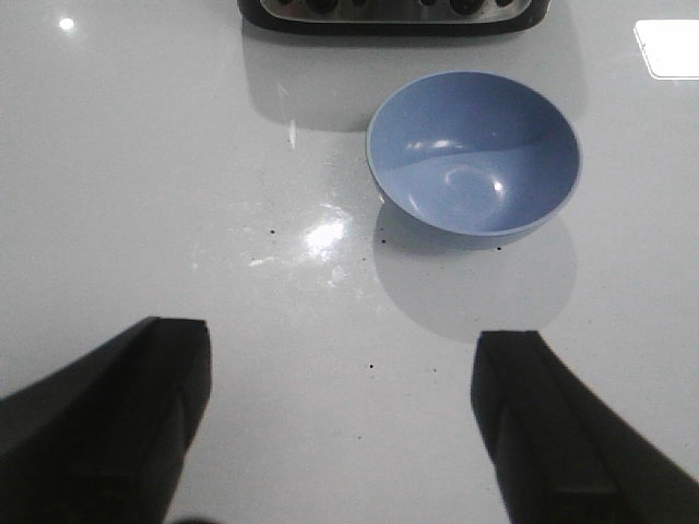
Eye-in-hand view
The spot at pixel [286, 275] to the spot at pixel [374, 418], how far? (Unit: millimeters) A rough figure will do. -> 108 mm.
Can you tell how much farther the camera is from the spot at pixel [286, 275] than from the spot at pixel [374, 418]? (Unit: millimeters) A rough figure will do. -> 48 mm.
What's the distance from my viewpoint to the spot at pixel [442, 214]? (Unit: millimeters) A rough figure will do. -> 376 mm.
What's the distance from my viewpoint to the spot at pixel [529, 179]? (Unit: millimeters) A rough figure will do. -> 371 mm.
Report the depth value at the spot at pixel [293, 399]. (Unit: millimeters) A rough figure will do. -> 317 mm.
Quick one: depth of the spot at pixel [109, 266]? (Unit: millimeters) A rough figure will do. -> 364 mm.
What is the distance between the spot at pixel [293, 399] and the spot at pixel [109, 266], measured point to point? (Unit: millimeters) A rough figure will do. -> 157 mm.
